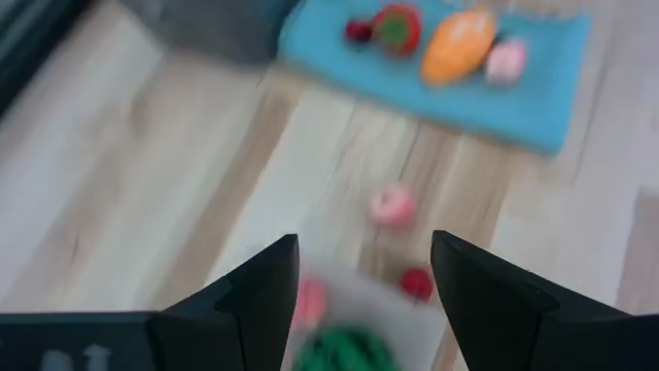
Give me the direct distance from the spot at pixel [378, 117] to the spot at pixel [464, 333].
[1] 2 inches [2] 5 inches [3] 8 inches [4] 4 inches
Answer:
3
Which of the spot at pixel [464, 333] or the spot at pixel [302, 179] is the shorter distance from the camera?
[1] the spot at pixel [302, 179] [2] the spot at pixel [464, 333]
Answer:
2
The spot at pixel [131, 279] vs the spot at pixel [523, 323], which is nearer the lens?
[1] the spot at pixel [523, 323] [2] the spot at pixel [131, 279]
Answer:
1
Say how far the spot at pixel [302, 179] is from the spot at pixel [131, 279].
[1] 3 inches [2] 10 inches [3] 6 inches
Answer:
3
